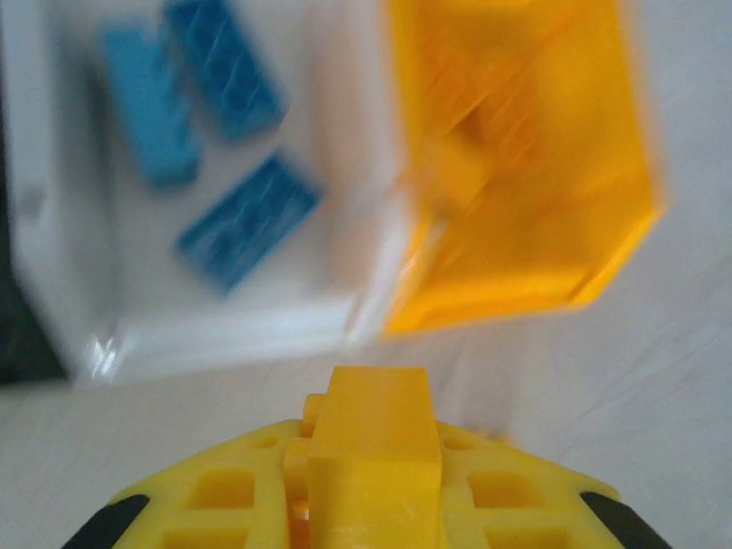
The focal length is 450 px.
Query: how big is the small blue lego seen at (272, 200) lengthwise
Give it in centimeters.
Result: Around 6.2cm, longest side.
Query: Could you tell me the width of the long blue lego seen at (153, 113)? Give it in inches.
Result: Close to 1.0in.
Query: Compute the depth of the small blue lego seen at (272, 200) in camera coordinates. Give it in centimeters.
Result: 20.2cm, roughly.
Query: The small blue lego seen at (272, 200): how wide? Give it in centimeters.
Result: My estimate is 3.1cm.
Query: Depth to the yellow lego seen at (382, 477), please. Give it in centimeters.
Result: That's 6.2cm.
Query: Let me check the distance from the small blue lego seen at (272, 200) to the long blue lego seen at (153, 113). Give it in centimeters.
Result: Around 5.9cm.
